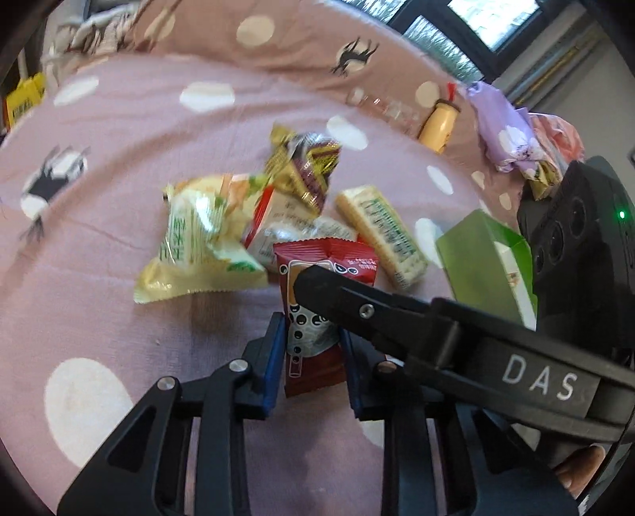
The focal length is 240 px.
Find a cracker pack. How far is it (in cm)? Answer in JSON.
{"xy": [381, 234], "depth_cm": 19.6}
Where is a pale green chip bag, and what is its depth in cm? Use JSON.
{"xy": [191, 242], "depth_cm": 11.3}
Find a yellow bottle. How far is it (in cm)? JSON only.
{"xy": [437, 123], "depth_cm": 44.4}
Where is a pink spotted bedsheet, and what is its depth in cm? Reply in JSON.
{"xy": [119, 222], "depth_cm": 12.0}
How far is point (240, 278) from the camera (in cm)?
12.5
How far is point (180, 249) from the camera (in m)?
0.111
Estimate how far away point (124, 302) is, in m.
0.104
